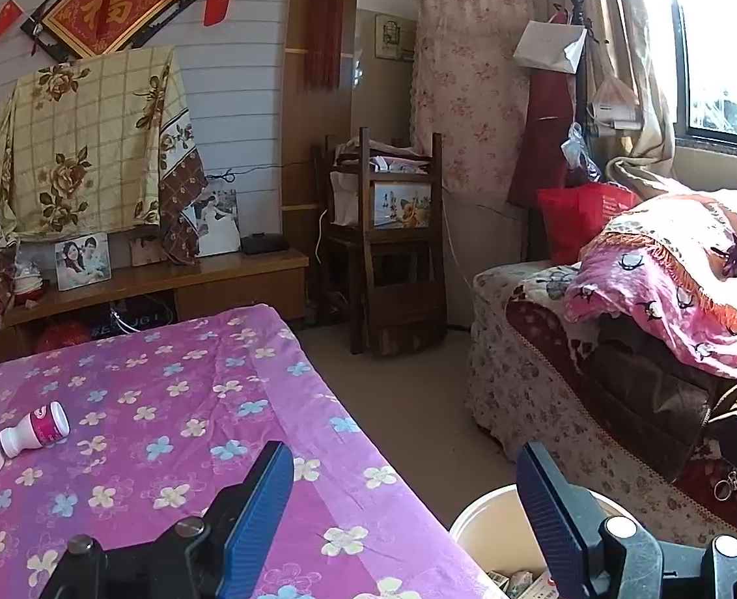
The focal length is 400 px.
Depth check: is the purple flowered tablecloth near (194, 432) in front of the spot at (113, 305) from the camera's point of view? yes
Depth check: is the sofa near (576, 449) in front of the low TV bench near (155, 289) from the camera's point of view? yes
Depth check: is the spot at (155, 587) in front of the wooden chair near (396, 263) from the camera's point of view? yes
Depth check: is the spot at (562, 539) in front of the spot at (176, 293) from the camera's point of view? yes
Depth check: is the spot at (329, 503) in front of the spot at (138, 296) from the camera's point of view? yes
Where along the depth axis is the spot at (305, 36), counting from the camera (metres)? 1.60
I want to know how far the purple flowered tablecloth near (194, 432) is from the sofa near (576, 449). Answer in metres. 0.73
